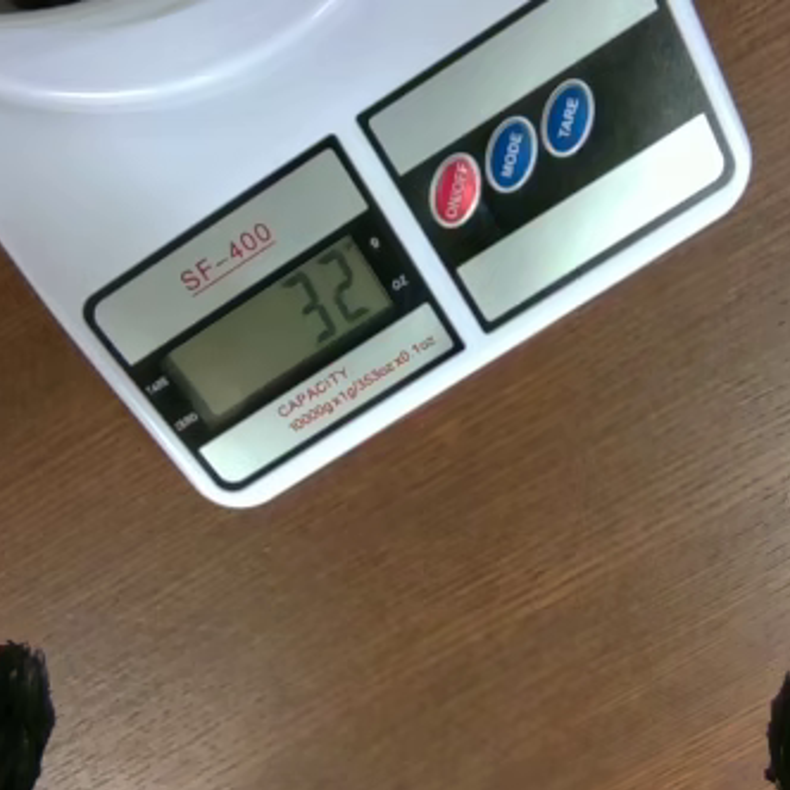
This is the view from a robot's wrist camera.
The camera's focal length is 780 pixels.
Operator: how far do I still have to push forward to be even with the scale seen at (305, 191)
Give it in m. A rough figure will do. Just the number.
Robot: 0.10
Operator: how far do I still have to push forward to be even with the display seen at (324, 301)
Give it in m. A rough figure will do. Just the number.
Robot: 0.10
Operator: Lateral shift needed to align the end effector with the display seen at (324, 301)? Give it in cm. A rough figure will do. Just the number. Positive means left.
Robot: 2
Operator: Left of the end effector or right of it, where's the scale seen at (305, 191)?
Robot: left
